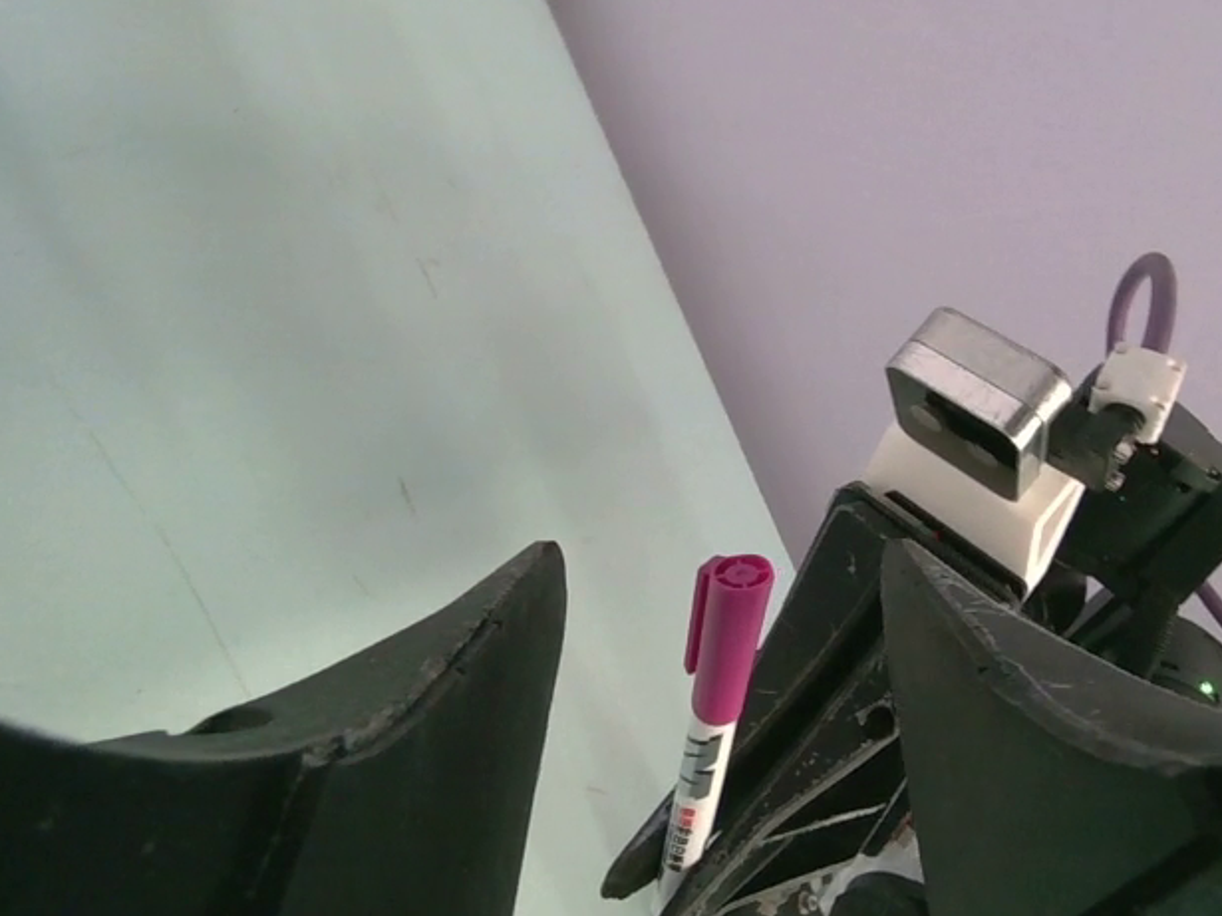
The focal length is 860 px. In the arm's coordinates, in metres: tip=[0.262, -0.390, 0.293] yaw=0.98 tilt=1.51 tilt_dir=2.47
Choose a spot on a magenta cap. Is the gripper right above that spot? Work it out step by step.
Magenta cap: at (738, 577)
Going straight down, the gripper lands at: (103, 796)
Offset right in the picture ≈ 0.009 m
Offset up in the picture ≈ 0.001 m
Picture right, in the arm's axes = (cos(yaw), sin(yaw)) = (cos(0.98), sin(0.98)) = (0.557, 0.830)
Picture up, in the arm's axes = (-sin(yaw), cos(yaw)) = (-0.830, 0.557)
Move = offset right * picture right + offset up * picture up = 0.009 * (0.557, 0.830) + 0.001 * (-0.830, 0.557) = (0.004, 0.008) m
Target = tip + move = (0.262, -0.390) + (0.004, 0.008) = (0.266, -0.382) m
Distance to move = sqrt(0.004^2 + 0.008^2) = 0.009 m
Lined up (within 0.02 m)? 0.009 < 0.02, so yes
